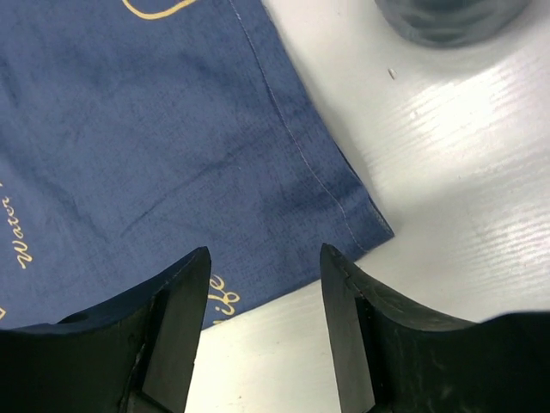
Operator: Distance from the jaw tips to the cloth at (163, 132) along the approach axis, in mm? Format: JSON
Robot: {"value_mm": 142}
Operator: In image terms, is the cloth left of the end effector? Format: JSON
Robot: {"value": true}
